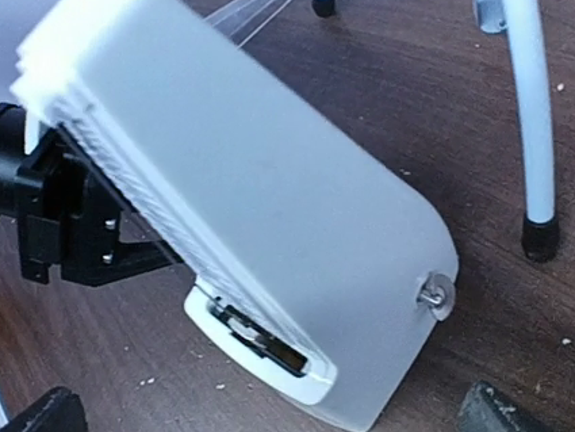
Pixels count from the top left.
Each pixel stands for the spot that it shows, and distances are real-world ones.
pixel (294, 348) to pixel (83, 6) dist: 13.4 centimetres.
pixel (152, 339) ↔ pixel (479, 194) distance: 21.5 centimetres.
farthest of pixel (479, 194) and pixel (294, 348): Pixel (479, 194).
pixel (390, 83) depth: 29.7 centimetres.
